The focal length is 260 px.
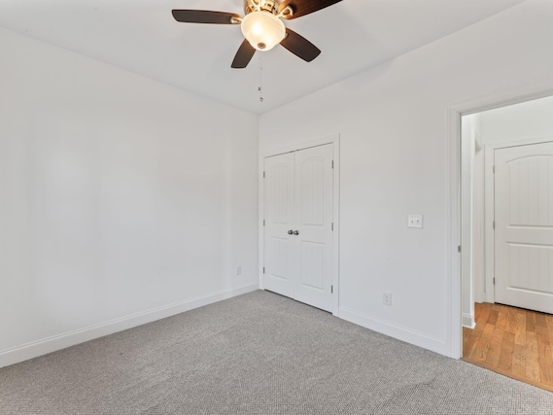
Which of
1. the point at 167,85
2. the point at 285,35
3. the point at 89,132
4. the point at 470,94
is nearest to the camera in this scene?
the point at 285,35

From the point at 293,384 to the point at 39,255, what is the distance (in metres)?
2.33

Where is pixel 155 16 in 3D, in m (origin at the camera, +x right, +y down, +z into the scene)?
(-0.90, -1.44, 1.97)

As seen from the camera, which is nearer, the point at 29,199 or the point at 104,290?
the point at 29,199

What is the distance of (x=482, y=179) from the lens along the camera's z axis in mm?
3455

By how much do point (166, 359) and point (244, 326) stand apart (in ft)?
2.68

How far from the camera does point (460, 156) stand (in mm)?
2166

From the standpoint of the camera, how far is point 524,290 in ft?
10.5

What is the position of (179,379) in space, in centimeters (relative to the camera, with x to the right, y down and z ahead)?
(-71, 125, 190)

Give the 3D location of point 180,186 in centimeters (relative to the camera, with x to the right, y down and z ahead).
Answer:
(-115, -25, 313)

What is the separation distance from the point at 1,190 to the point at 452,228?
11.9ft

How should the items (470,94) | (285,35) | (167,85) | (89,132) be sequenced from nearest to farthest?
(285,35) < (470,94) < (89,132) < (167,85)

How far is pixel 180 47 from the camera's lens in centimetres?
233

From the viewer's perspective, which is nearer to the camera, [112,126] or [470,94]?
[470,94]

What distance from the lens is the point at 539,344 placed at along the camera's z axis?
7.76ft

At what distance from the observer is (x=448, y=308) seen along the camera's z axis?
217 cm

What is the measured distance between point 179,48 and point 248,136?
1.64 metres

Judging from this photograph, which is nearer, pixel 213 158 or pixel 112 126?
pixel 112 126

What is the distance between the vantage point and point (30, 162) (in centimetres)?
220

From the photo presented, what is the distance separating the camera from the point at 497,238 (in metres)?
3.40

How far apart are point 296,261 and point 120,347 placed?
2084 millimetres

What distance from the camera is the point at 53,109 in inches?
91.0

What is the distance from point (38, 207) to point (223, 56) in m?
2.09
